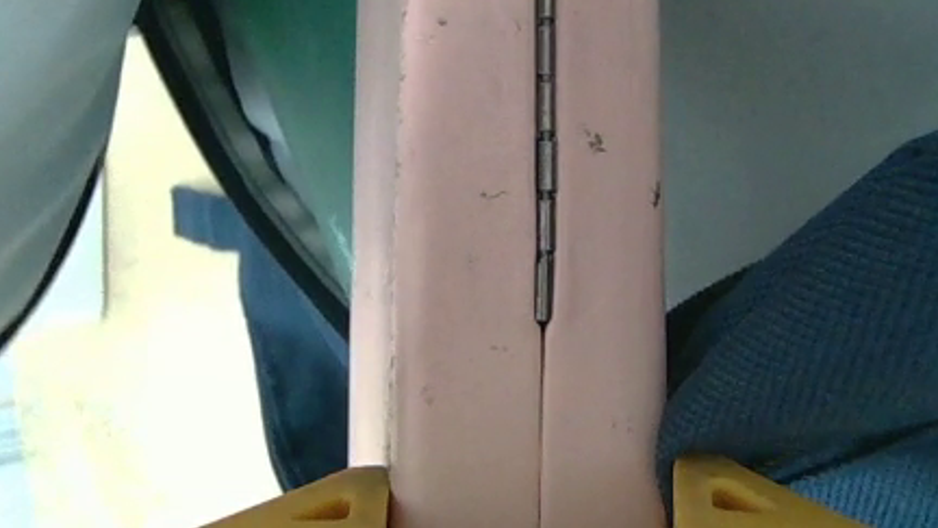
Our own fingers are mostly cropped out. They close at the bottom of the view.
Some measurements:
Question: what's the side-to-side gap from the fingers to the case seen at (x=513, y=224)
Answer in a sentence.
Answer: The arm's lateral step to align the jaws with the case seen at (x=513, y=224) is 0.2 cm to the left.

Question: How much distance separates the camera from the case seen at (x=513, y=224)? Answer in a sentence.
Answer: The estimated depth of the case seen at (x=513, y=224) from the camera is 8.7 cm.

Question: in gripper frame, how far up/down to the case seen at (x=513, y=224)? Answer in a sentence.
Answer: The up/down move of the end effector in its own frame that lines it up with the case seen at (x=513, y=224) is 3.1 cm up.

